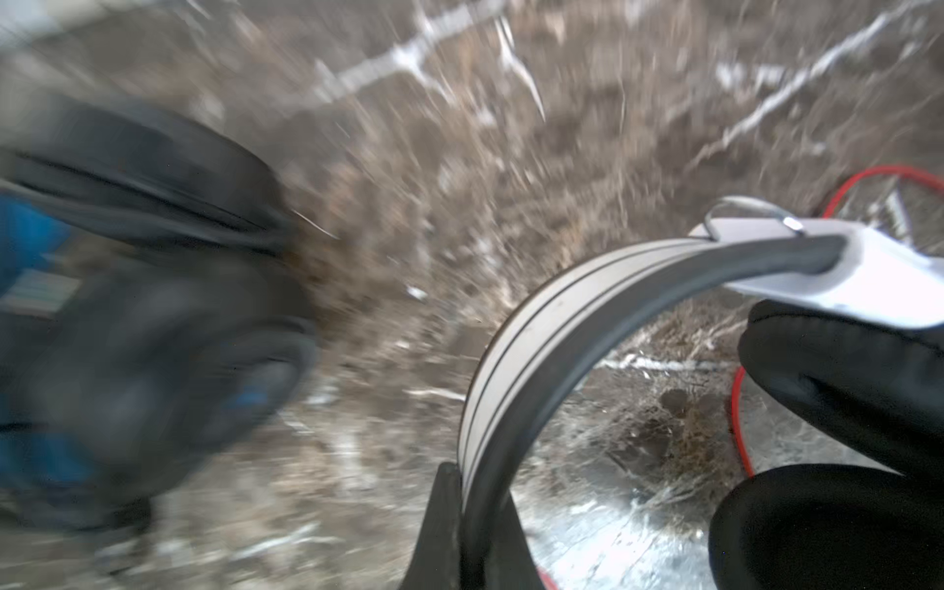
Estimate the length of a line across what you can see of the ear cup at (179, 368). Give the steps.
Physical size ≈ 8.5 cm
Endpoints: (108, 271), (233, 441)
Size in the image = √((233 − 108)² + (441 − 271)²) = 211 px
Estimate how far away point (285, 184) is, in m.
0.212
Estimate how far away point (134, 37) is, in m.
0.222
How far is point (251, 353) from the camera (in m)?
0.136
